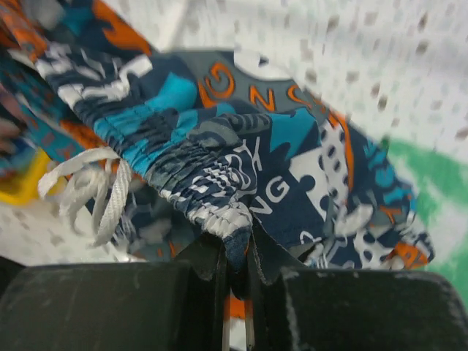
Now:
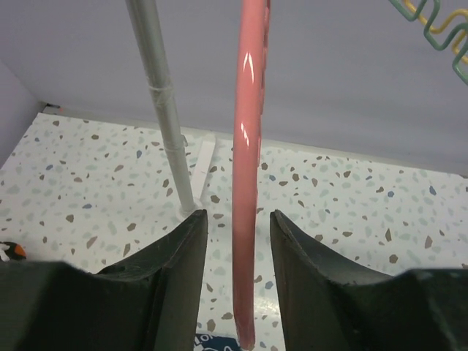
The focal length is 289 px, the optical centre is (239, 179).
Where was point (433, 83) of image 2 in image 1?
out of view
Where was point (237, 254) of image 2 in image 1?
moved
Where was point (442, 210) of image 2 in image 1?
out of view
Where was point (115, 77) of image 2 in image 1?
out of view
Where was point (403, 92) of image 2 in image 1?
out of view
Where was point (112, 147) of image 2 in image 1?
out of view
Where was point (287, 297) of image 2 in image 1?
on the gripper
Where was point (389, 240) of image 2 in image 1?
[423, 26]
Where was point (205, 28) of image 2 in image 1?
out of view
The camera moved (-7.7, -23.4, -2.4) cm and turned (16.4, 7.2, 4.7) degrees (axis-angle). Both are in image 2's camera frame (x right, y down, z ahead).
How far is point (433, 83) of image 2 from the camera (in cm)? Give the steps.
Same point in image 1: out of view, so can't triangulate
Depth: about 46.9 cm
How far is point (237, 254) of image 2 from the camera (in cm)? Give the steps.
Same point in image 1: it moved, so can't triangulate
Depth: about 12.5 cm
